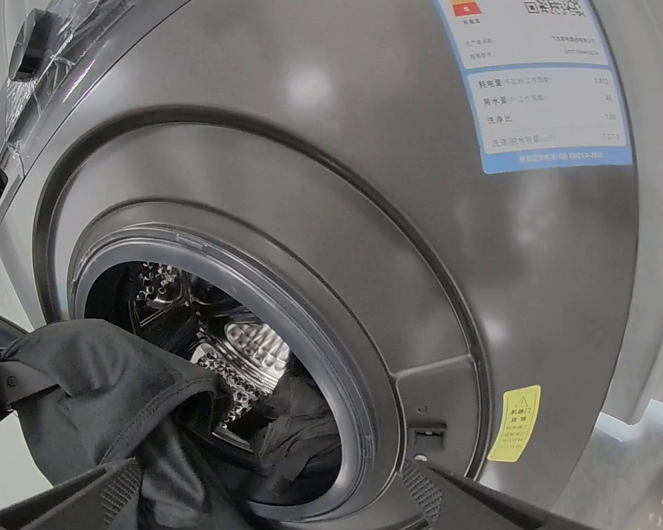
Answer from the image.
which one is more distant the spot at pixel x=318, y=495 or the spot at pixel x=322, y=443

The spot at pixel x=322, y=443

What distance is the spot at pixel x=72, y=461 from the camera at (m)? No need to be exact.

Approximately 0.10 m

Looking at this photo, what's the depth of the spot at pixel x=232, y=214 (m)? No need to be exact.

Approximately 0.14 m

Could you estimate how far the spot at pixel x=239, y=123 is from the camera (m)? No need to be exact.

Approximately 0.12 m

